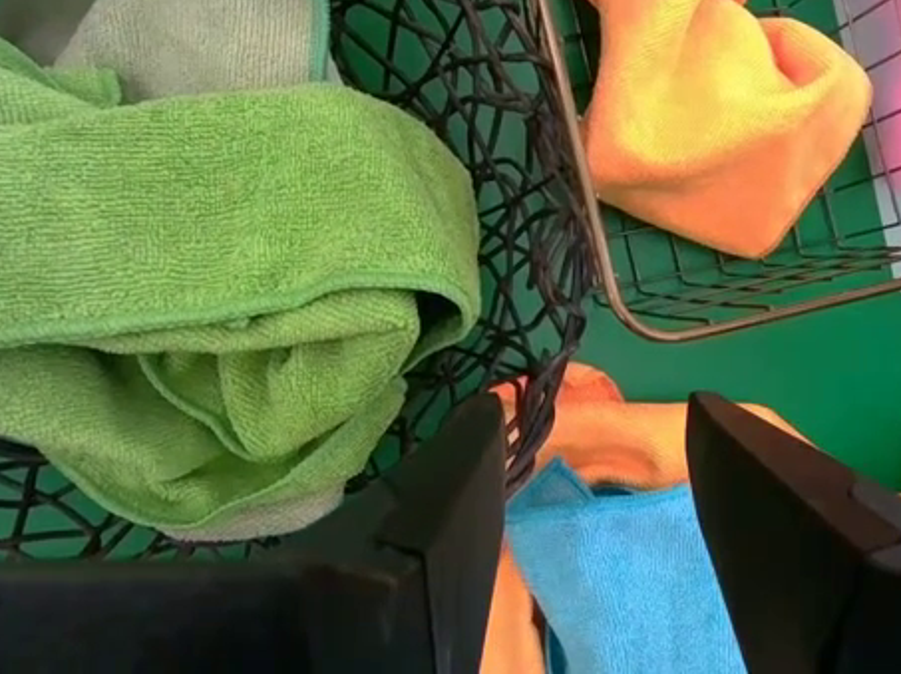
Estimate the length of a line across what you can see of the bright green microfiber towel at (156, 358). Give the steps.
Actual size ~ 15.6 cm
Opposite edges: (127, 517), (205, 96)
Size in the image = sqrt((205 - 127)**2 + (517 - 96)**2) = 428 px
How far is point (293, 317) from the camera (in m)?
0.200
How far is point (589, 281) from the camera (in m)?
0.241
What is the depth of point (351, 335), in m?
0.204
